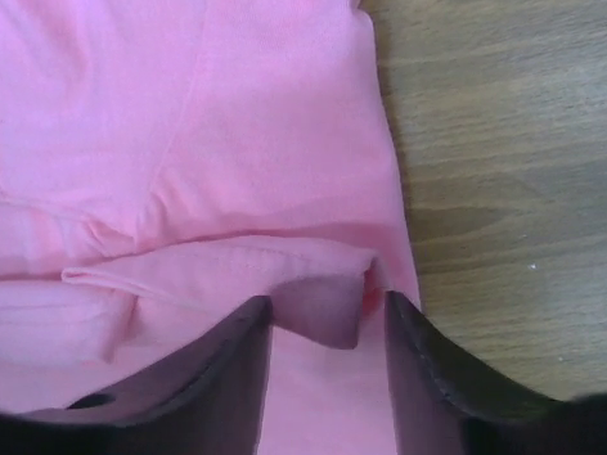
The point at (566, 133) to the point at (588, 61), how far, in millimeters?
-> 22 mm.
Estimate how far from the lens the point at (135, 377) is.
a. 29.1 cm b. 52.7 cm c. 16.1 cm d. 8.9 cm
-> d
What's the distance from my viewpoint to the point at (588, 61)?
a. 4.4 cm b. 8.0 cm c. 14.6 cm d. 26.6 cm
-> c
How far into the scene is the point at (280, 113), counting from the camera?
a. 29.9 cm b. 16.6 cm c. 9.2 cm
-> b
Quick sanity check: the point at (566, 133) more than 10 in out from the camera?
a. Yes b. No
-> b
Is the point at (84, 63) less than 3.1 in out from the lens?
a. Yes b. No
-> b
